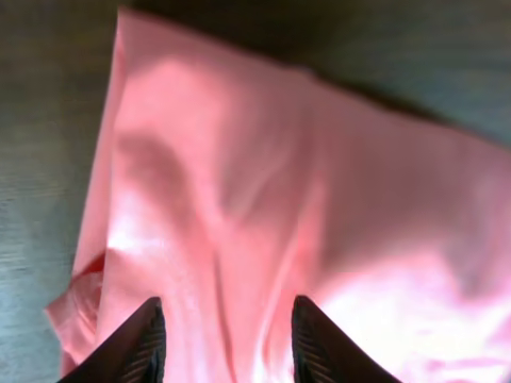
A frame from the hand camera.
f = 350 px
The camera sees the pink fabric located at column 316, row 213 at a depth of 15.9 centimeters.
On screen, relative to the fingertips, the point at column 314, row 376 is lower.
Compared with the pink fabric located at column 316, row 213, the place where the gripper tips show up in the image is lower.
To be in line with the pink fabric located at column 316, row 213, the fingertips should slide 4.0 centimeters to the right.
